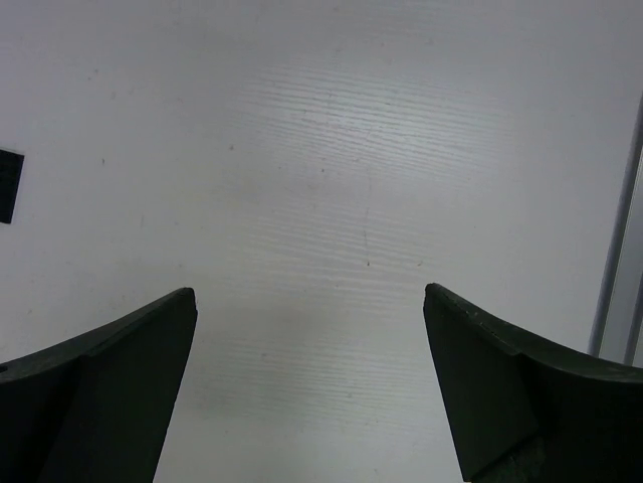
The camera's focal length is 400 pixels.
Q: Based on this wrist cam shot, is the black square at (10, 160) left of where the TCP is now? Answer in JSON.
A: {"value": true}
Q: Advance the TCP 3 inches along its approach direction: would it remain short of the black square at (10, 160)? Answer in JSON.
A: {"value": true}
